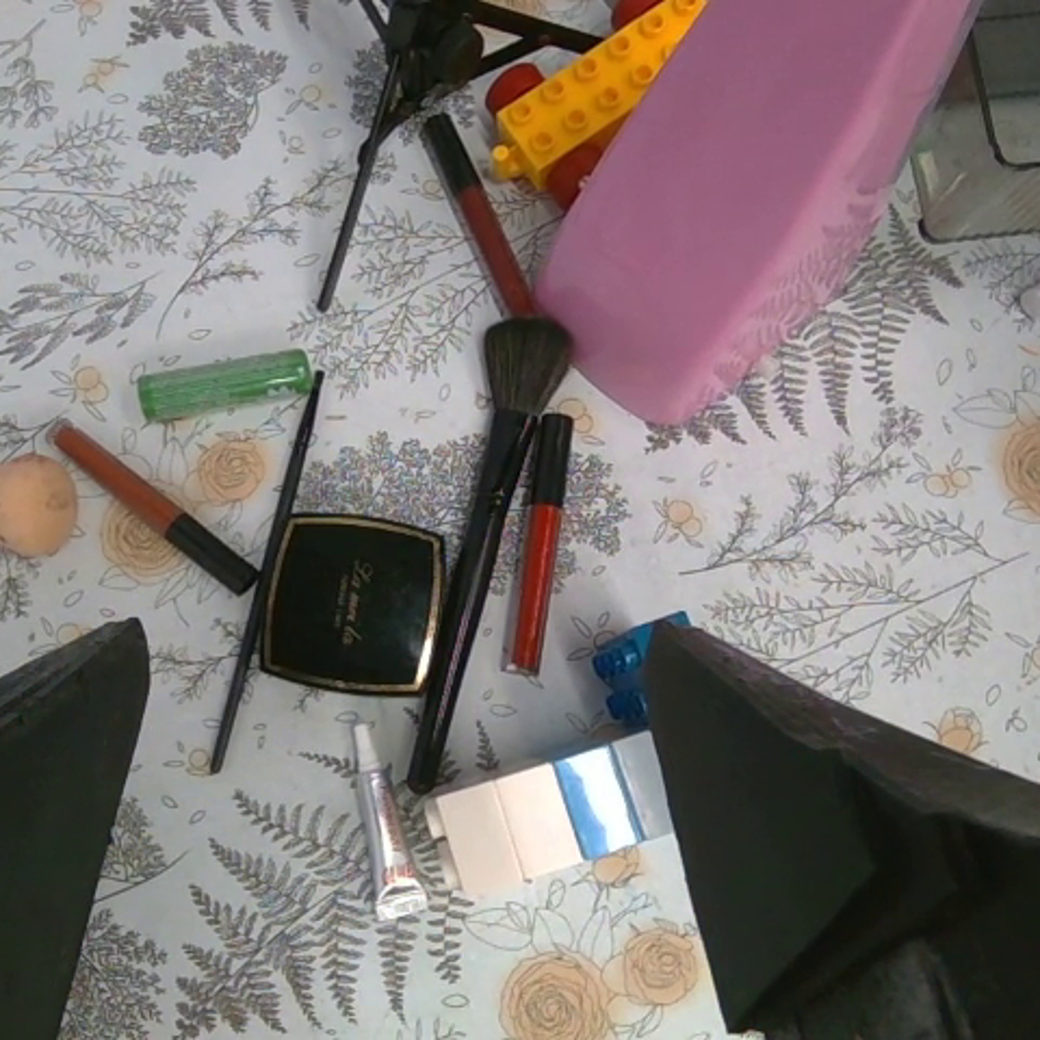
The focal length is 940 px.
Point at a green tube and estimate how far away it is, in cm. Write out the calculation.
Pixel: (224, 384)
Endpoints: (139, 401), (310, 370)
Size in pixels = √((310 - 139)² + (401 - 370)²) = 174 px
Actual size ≈ 6.9 cm
Depth = focal length × actual size / size in pixels = 940 × 6.9 / 174 = 37.3 cm
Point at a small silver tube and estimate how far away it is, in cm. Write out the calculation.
Pixel: (386, 824)
Endpoints: (374, 746), (402, 915)
Size in pixels = √((402 - 374)² + (915 - 746)²) = 171 px
Actual size ≈ 6.1 cm
Depth = focal length × actual size / size in pixels = 940 × 6.1 / 171 = 33.5 cm
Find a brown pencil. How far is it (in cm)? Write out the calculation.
Pixel: (152, 510)
Endpoints: (52, 427), (250, 585)
Size in pixels = √((250 - 52)² + (585 - 427)²) = 253 px
Actual size ≈ 10.5 cm
Depth = focal length × actual size / size in pixels = 940 × 10.5 / 253 = 39.0 cm
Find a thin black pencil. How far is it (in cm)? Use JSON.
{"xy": [265, 575], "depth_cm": 36.3}
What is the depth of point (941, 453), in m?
0.38
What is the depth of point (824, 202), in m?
0.26
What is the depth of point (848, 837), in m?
0.08
